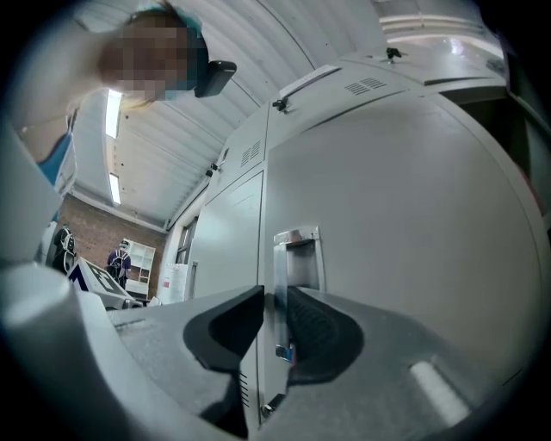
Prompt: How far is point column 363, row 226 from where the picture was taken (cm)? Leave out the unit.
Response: 10.7

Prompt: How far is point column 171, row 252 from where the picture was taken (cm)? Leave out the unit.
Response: 293.7

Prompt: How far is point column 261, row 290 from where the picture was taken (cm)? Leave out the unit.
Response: 9.7

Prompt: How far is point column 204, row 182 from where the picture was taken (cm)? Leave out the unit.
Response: 208.2

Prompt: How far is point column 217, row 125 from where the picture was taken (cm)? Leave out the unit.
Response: 139.6

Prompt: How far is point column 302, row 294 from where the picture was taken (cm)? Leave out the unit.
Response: 8.7

